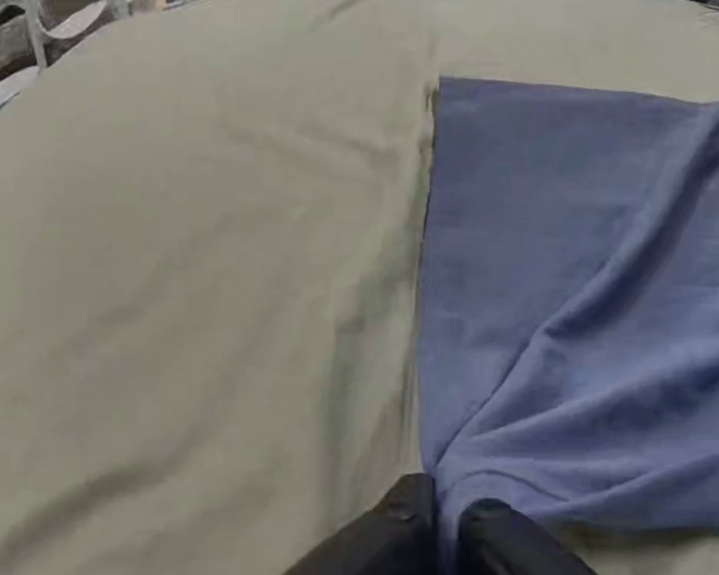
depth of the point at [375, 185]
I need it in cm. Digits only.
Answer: 28.5
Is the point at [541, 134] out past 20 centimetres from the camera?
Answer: Yep
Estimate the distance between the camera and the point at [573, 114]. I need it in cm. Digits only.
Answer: 31.3
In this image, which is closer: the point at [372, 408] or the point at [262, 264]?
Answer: point at [372, 408]
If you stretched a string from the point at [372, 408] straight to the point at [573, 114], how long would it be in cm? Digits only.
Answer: 28.4
